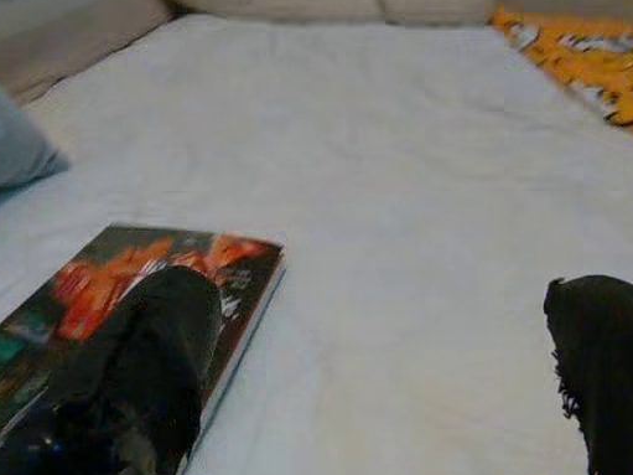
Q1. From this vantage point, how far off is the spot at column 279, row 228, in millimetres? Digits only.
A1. 444

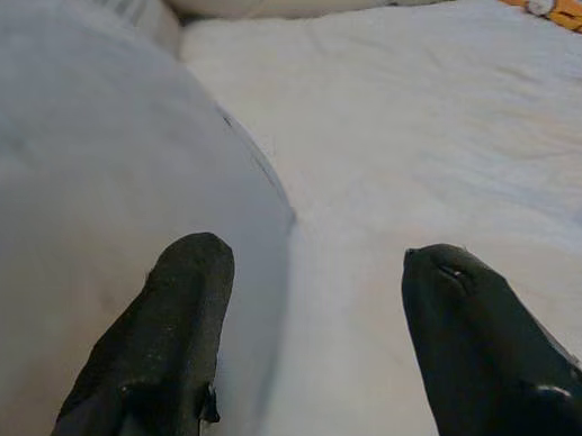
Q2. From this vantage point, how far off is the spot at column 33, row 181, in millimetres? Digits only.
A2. 138

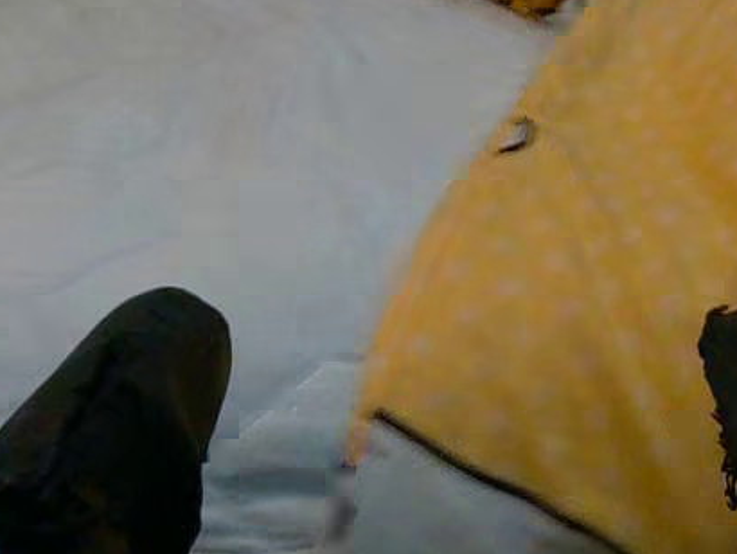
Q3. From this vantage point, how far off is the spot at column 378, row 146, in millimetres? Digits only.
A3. 492

